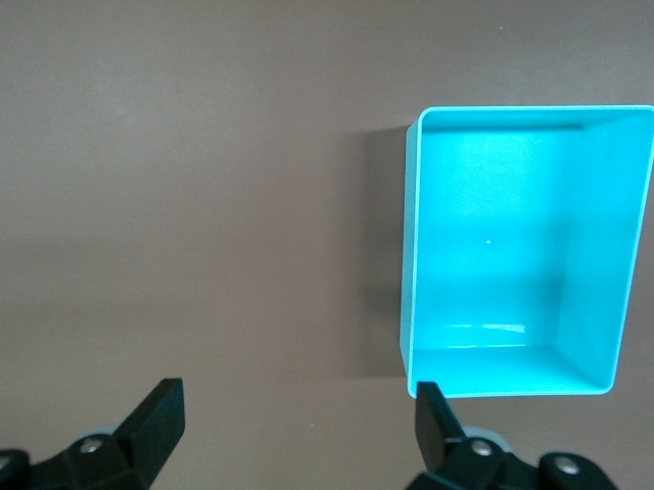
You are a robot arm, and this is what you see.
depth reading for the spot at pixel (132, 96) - 47.0cm
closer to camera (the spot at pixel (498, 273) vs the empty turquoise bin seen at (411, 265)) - The empty turquoise bin seen at (411, 265)
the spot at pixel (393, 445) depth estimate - 58.8cm
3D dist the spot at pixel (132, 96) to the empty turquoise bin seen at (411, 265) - 38.4cm
